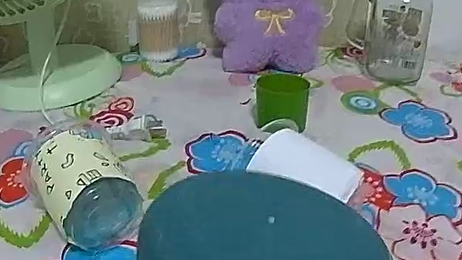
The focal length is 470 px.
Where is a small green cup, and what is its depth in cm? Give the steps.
Position in the image: (280, 91)
Edge pixels: (255, 100), (307, 103)
Size in pixels = sqrt((307 - 255)**2 + (103 - 100)**2) = 52 px
Real size ~ 4.9 cm
Distance = focal length * real size / size in pixels = 470 * 4.9 / 52 = 44.3 cm
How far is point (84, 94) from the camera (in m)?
0.512
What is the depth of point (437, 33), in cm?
69.3
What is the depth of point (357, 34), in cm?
67.9
